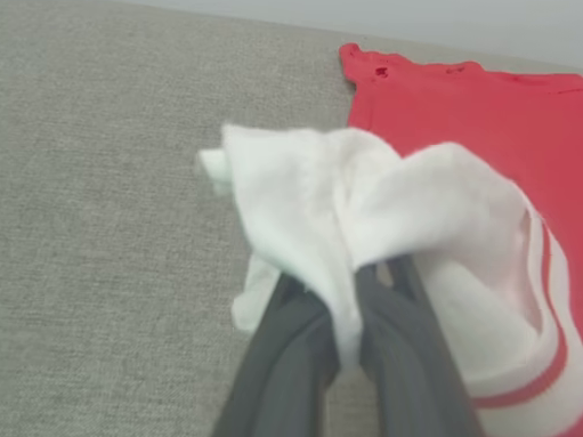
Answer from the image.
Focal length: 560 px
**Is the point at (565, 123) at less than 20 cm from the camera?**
no

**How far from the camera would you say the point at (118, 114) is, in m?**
Around 0.308 m.

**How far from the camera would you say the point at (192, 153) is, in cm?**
It's about 28.8 cm away.

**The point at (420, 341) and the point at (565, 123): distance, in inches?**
Approximately 12.7 in.

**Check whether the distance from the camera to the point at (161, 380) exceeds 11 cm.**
yes

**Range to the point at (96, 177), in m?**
0.270 m or so.

